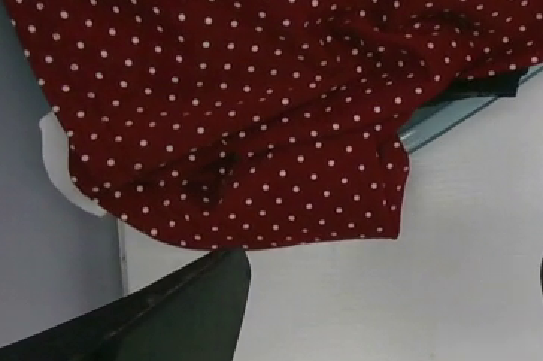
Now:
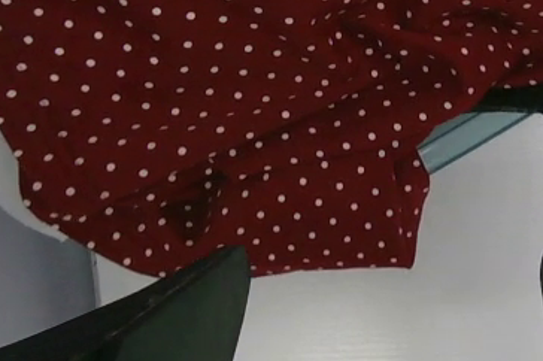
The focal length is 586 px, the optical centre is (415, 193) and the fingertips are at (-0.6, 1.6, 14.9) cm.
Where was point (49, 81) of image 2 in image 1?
[96, 78]
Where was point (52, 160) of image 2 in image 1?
[97, 138]
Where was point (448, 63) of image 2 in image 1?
[417, 56]
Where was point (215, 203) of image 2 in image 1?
[227, 179]
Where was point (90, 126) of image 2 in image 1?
[127, 113]
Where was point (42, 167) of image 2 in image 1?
[88, 145]
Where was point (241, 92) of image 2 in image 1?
[249, 85]
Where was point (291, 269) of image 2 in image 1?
[293, 240]
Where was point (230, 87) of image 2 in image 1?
[240, 81]
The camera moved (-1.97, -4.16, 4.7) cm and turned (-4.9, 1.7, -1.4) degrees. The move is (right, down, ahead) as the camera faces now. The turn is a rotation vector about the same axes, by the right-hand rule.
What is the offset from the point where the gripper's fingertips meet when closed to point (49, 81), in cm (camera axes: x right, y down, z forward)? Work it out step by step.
In image 1: (96, 78)
Lens distortion: small
Corrected for the turn = (96, 78) rotated by (4.9, -1.7, 1.4) degrees = (69, 14)
Disparity in y = 14 − 81 = -67 px
Pixels from centre = 14 − 193 = -179 px
Depth = (focal length × move down − pixels from centre × move ahead) ÷ disparity = (586 × (-4.16) − (-179) × 4.7) ÷ (-67) = (-2437.76 − (-841.3)) ÷ (-67) = -1596.46 ÷ (-67) = 23.8 cm
Right of the camera ≈ -15.0 cm
Down from the camera ≈ -4.6 cm
Offset = (right, down, depth) − fingertips = (-15.0, -4.6, 23.8) − (-0.6, 1.6, 14.9) = (-14.4, -6.2, 8.9) cm
Between the fingers? no
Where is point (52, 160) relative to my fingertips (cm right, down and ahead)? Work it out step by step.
In image 1: (97, 138)
Lens distortion: small
Corrected for the turn = (97, 138) rotated by (4.9, -1.7, 1.4) degrees = (72, 77)
Disparity in y = 77 − 160 = -83 px
Pixels from centre = 77 − 193 = -116 px
Depth = (focal length × move down − pixels from centre × move ahead) ÷ disparity = (586 × (-4.16) − (-116) × 4.7) ÷ (-83) = (-2437.76 − (-545.2)) ÷ (-83) = -1892.56 ÷ (-83) = 22.8 cm
Right of the camera ≈ -14.3 cm
Down from the camera ≈ -1.3 cm
Offset = (right, down, depth) − fingertips = (-14.3, -1.3, 22.8) − (-0.6, 1.6, 14.9) = (-13.7, -2.9, 7.9) cm
Between the fingers? no
